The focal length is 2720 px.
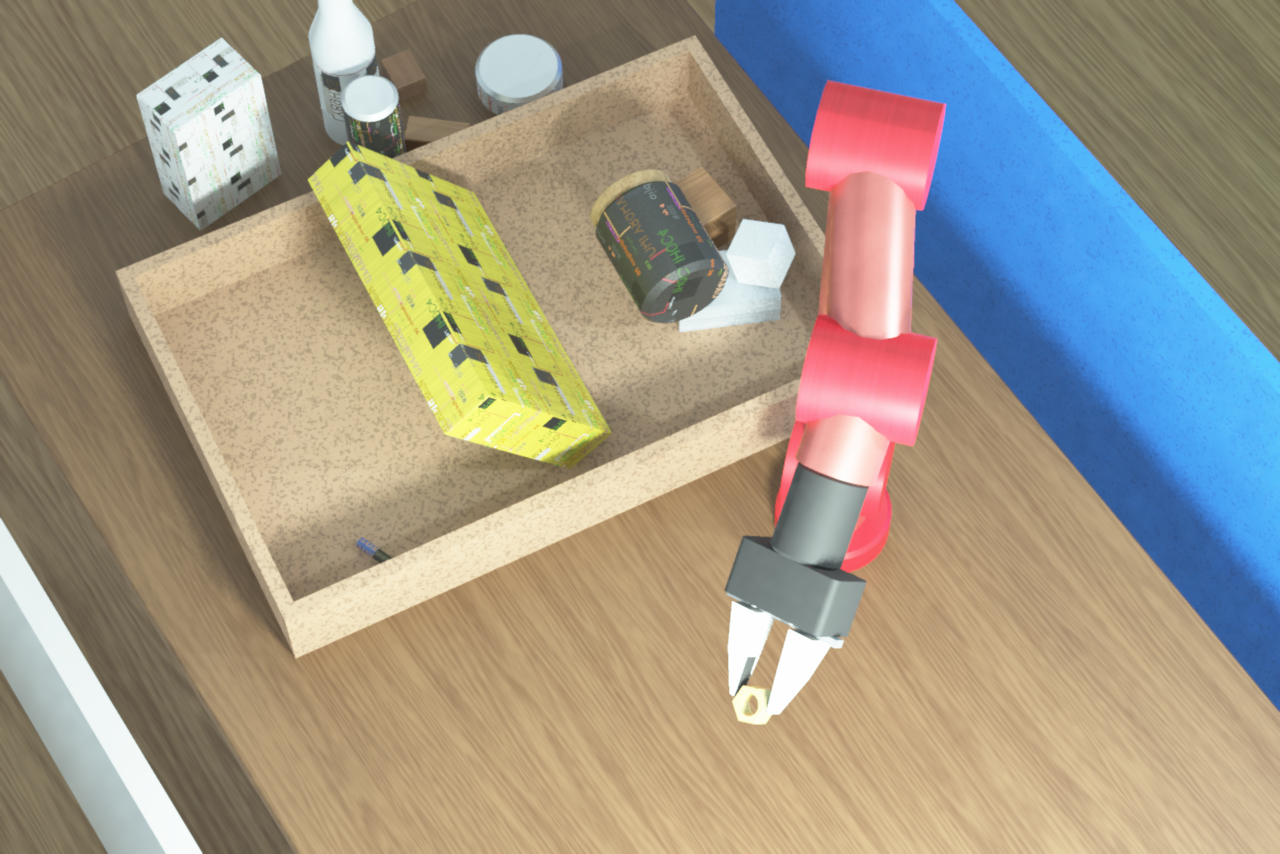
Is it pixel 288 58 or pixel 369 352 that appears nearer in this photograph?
pixel 369 352

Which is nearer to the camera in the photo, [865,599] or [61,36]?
[865,599]

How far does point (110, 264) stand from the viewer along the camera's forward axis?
102.37 inches

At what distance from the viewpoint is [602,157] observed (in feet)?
8.706

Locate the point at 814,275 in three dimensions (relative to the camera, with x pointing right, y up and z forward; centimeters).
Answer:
(16.3, 14.2, 255.1)

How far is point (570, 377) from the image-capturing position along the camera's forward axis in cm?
247.4

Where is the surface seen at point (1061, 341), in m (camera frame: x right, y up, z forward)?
(0.424, 0.086, 2.737)

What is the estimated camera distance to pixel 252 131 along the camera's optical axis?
256.5cm

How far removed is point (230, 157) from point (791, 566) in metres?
0.872

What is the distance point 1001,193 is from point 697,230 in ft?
1.247

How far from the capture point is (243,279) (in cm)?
258.7

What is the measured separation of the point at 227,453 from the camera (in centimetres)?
249.2

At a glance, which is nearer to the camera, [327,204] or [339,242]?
[327,204]

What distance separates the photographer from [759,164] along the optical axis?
2569mm

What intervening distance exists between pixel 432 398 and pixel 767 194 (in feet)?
1.427

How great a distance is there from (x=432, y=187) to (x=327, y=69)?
159 millimetres

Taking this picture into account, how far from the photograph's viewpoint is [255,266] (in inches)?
101.57
